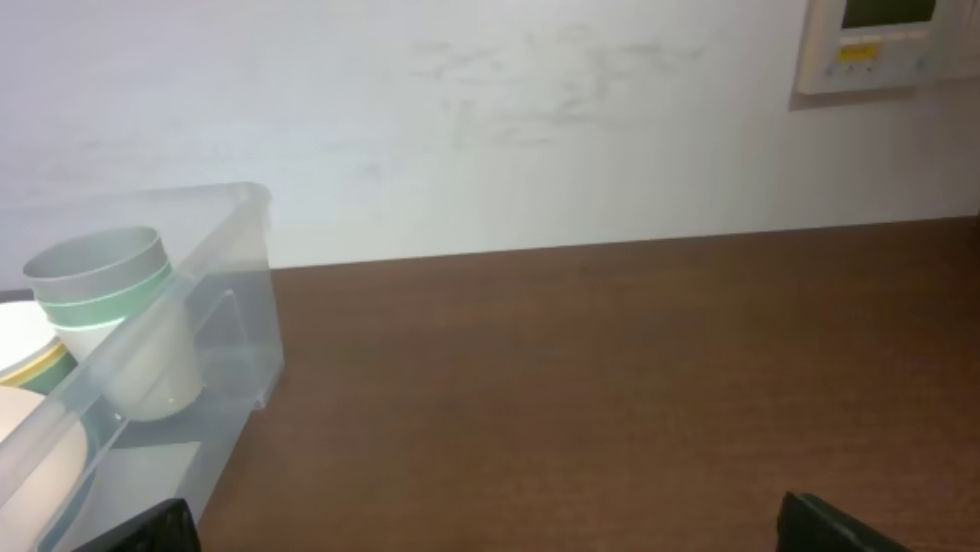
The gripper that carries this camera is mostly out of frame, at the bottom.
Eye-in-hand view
Measured sideways from the fingers, the position of the container near (155,460) is 6.1 inches to the left.
Looking down the gripper's axis, the fingertips are behind the container near (155,460) by 5.9 inches.
